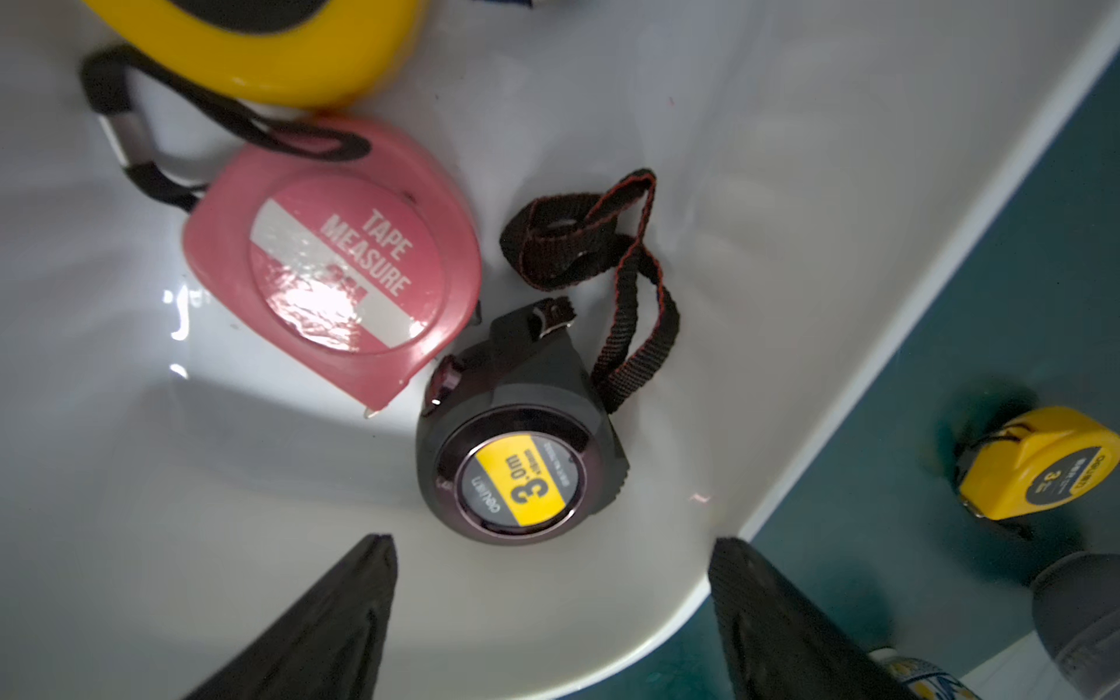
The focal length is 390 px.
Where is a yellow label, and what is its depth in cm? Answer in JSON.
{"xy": [511, 460], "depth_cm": 10.5}
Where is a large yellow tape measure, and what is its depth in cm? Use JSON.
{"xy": [305, 54], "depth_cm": 6.7}
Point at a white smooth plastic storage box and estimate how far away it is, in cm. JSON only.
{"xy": [842, 132], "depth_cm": 8.5}
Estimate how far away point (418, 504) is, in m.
0.144
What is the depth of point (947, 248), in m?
0.066
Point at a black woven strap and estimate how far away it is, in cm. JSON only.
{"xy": [562, 239], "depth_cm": 10.7}
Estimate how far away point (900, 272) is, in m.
0.071
